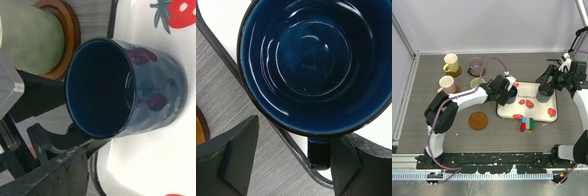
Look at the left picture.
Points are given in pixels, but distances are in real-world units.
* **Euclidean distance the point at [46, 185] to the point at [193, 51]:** 27 cm
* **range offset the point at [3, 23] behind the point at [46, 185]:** 31 cm
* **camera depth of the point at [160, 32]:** 38 cm
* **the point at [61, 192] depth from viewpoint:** 12 cm
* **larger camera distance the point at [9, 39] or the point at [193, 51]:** the point at [9, 39]
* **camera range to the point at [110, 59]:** 36 cm
